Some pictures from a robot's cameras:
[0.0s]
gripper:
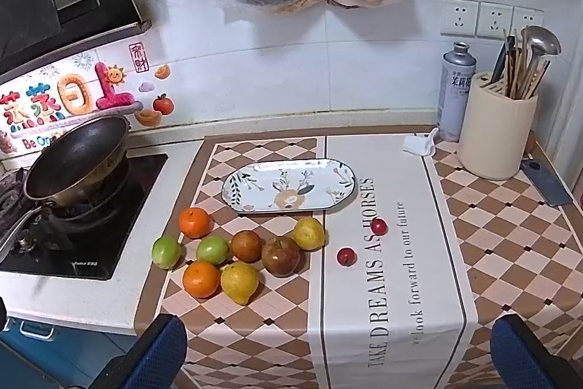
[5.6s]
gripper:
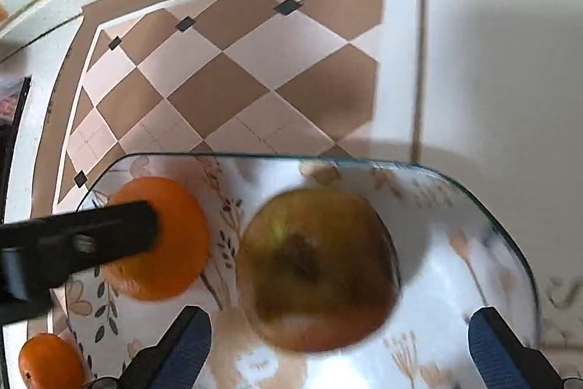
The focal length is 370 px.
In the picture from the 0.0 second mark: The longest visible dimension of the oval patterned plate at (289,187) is 28.5 centimeters.
